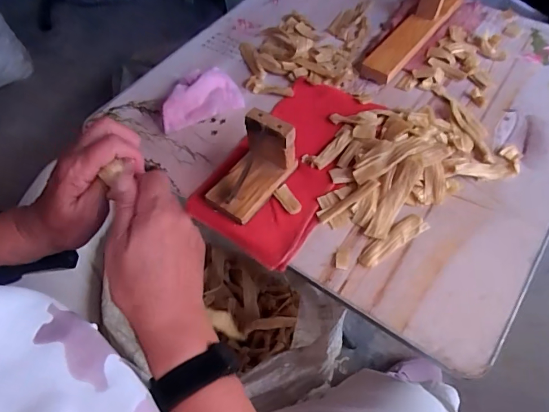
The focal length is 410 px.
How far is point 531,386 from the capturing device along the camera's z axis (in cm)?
80.1

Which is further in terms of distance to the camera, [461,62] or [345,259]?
[461,62]

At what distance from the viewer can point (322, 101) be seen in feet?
1.942

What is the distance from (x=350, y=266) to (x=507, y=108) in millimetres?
339

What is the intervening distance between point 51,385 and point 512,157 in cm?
54.5

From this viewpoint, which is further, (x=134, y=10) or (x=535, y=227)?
(x=134, y=10)

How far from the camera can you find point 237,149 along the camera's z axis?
21.66 inches

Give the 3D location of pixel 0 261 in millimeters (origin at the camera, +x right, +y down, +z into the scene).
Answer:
(-237, 48, 356)

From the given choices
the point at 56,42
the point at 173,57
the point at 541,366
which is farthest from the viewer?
the point at 56,42

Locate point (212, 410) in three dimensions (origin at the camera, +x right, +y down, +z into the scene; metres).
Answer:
(-0.040, 0.133, 0.267)

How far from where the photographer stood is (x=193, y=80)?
1.965ft

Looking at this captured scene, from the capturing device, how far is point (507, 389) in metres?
0.802

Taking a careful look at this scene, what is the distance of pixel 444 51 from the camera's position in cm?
64.4

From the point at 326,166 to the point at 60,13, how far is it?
56.72 inches

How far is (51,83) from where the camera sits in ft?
4.775

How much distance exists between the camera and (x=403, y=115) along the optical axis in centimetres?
55.3

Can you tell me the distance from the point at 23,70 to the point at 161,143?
3.715ft

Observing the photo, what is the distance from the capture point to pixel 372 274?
45.0 cm

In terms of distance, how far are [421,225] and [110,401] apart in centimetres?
36.7

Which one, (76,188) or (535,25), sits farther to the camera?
(535,25)

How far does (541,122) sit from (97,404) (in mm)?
606

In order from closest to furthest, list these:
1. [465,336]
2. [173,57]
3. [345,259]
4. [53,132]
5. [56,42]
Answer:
[465,336]
[345,259]
[173,57]
[53,132]
[56,42]

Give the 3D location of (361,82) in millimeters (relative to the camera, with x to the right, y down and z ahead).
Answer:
(131, -188, 625)
